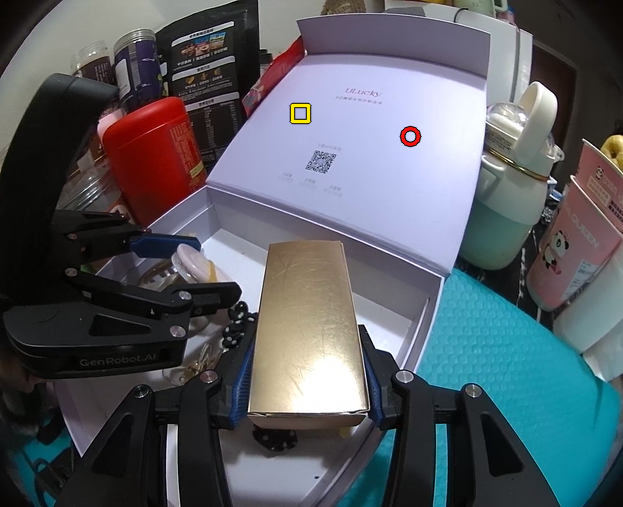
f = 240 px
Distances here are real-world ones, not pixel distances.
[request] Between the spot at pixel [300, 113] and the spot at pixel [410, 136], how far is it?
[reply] about 0.102 m
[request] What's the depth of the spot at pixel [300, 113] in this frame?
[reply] about 0.189 m
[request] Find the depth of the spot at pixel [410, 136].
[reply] about 0.147 m
